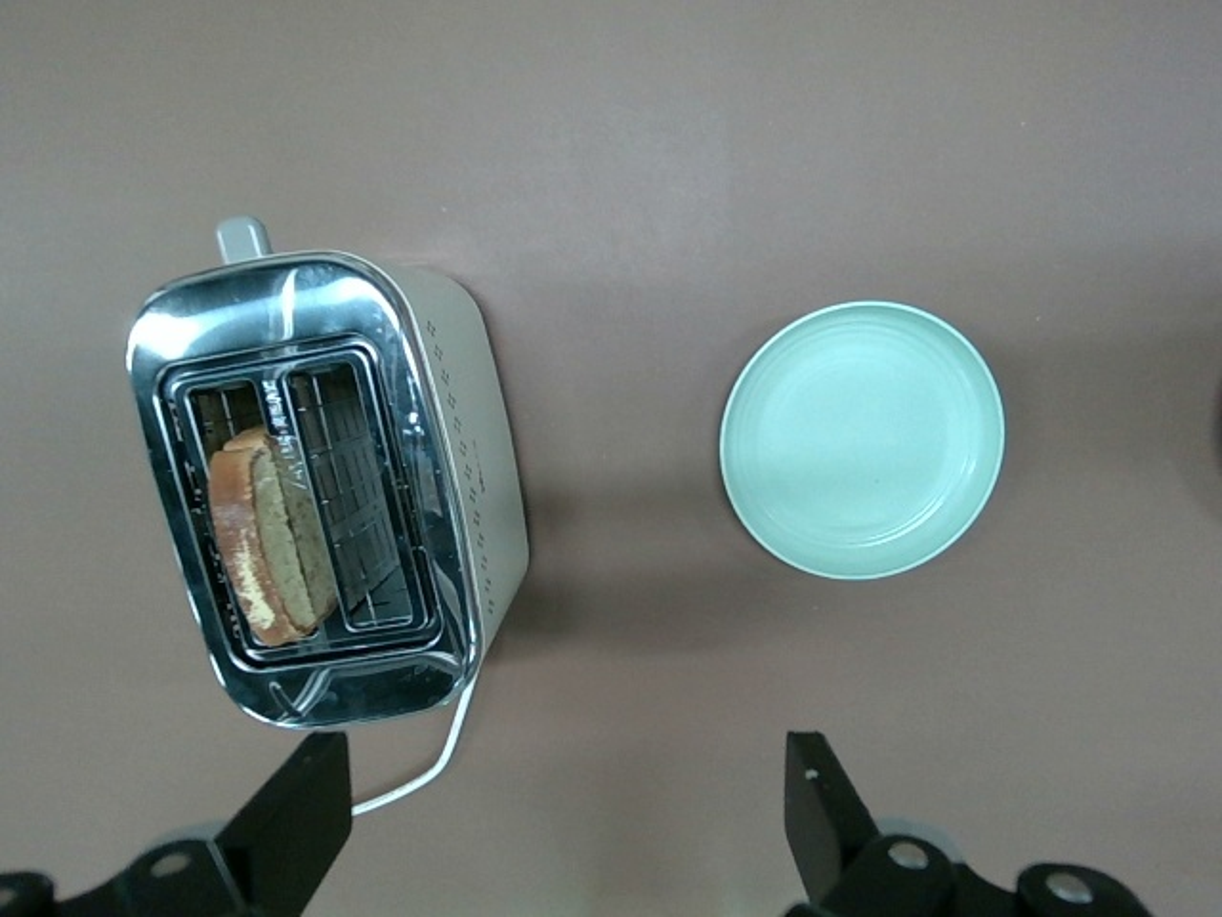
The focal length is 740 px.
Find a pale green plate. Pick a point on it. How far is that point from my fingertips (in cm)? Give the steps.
Where the fingertips would meet: at (570, 746), depth ≈ 16.4 cm
Pale green plate: at (863, 425), depth ≈ 53.3 cm
Ahead = object depth − fingertip depth = 53.3 − 16.4 = 36.9 cm
Right of the fingertips ≈ 18.8 cm
Down from the fingertips ≈ -9.2 cm
Distance = √(ahead² + right² + down²) = √(36.9² + 18.8² + (-9.2)²) = 42.4 cm
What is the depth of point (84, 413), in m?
0.556
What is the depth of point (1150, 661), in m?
0.567
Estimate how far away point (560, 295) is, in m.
0.526
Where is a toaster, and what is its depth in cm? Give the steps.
Location: (337, 352)
Edges: (284, 254), (394, 715)
Apparent size = √((394 − 284)² + (715 − 254)²) = 474 px
True size ≈ 24.4 cm
Distance from the camera = focal length × true size / apparent size = 740 × 24.4 / 474 = 38.1 cm
